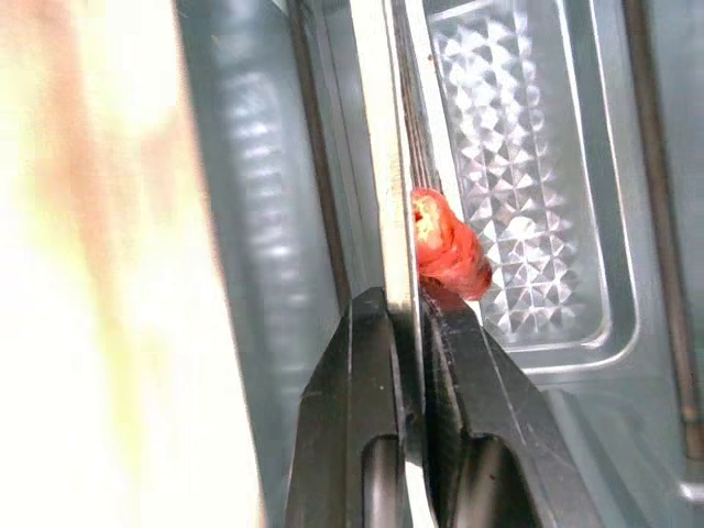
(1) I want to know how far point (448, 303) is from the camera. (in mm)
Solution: 77 mm from the camera.
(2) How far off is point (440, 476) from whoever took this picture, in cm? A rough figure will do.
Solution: 7 cm.
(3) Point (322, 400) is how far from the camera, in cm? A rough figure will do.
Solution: Estimated at 6 cm.
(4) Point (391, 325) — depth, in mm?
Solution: Somewhere near 73 mm.
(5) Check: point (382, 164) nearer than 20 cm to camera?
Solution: yes
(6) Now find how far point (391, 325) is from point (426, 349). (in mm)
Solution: They're about 7 mm apart.
